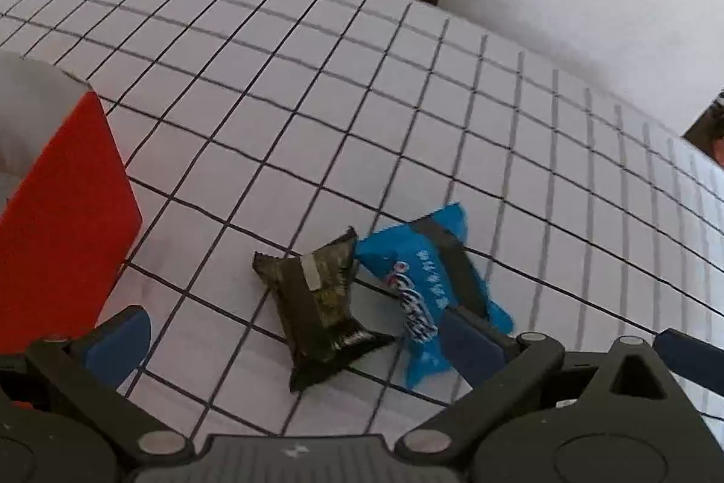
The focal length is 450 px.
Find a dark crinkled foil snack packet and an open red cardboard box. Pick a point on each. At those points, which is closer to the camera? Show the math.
Dark crinkled foil snack packet: pixel (317, 305), depth ≈ 20.3 cm
Open red cardboard box: pixel (53, 234), depth ≈ 15.8 cm
Comparison: 15.8 < 20.3
Closer to the camera: open red cardboard box
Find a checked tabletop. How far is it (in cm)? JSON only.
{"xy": [361, 101], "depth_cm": 31.2}
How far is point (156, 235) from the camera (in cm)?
24.6
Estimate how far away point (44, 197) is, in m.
0.147
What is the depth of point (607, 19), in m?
0.802
